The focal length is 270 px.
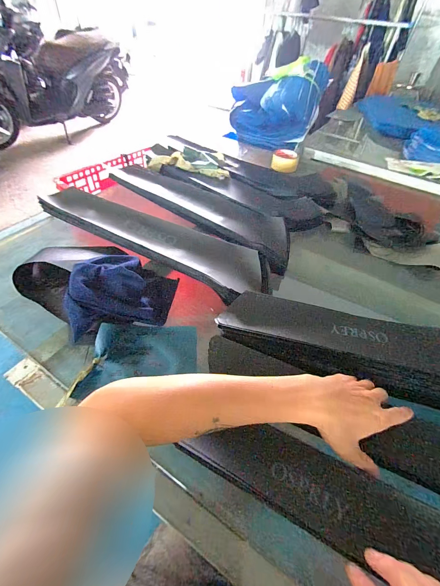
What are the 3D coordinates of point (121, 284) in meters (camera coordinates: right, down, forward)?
(-0.179, -0.016, 0.496)

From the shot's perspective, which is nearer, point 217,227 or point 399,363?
point 399,363

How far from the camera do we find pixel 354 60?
185.0 cm

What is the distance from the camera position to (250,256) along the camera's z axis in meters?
0.578

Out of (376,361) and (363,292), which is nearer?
(376,361)

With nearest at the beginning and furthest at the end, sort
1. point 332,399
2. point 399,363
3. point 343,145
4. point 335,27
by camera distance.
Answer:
point 332,399 < point 399,363 < point 335,27 < point 343,145

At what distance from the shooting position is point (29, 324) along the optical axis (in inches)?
20.12

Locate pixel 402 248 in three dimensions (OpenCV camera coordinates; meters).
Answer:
(0.457, -0.112, 0.687)

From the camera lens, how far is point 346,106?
1881 mm

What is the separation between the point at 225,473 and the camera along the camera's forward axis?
0.345 m

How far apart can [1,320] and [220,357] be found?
41.6 cm

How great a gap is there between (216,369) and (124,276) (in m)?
0.236

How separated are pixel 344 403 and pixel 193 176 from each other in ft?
2.450

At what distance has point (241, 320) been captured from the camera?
45.9 centimetres

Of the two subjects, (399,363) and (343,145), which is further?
(343,145)

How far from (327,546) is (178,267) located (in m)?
0.496

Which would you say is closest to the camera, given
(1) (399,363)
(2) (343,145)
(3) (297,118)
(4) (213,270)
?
(1) (399,363)

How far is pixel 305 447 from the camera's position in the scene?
370 mm

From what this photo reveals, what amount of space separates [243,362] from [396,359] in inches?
9.42

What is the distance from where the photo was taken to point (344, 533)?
325 mm

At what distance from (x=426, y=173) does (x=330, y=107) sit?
138.0cm

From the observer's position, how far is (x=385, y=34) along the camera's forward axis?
1.709 m

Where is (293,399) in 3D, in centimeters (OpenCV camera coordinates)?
(8.6, 12.5, 32.2)
